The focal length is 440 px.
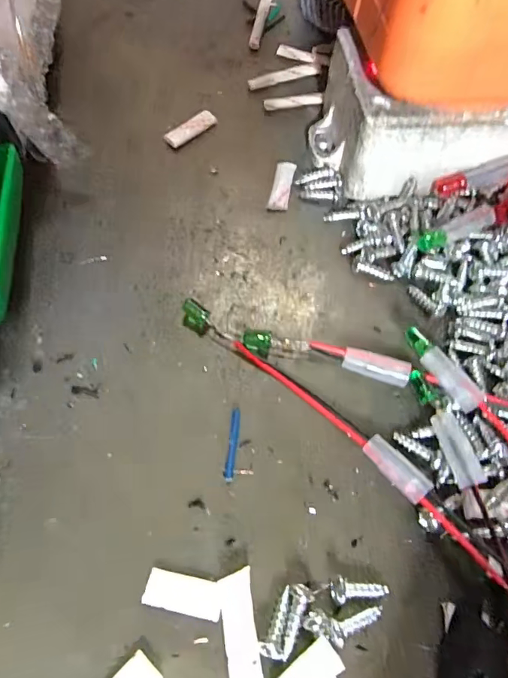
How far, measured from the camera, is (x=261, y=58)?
0.19 m

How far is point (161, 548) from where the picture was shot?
108 millimetres

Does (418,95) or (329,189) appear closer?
(418,95)

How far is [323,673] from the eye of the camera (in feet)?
0.32

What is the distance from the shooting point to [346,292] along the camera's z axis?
0.472 ft

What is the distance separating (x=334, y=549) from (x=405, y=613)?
0.02m

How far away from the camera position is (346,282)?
0.476 feet

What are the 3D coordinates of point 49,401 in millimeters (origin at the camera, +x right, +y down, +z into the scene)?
(-57, 17, 123)

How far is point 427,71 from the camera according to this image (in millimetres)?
116

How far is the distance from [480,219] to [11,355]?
0.15 metres

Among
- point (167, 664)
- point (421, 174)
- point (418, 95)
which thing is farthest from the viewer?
point (421, 174)

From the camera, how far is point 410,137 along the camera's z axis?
13.3 cm

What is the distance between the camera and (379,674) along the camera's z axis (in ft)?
0.33

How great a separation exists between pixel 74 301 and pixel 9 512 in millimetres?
61

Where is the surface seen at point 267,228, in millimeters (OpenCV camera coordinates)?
(5, -38, 153)

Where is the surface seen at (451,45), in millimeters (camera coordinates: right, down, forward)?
(49, -73, 110)

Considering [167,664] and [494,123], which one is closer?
[167,664]

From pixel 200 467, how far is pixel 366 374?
0.05 metres

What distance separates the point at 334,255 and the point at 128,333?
0.235ft

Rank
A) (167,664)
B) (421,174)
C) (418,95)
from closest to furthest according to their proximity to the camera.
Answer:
(167,664)
(418,95)
(421,174)

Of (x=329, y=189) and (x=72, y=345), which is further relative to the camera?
(x=329, y=189)

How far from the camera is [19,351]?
12.8 cm
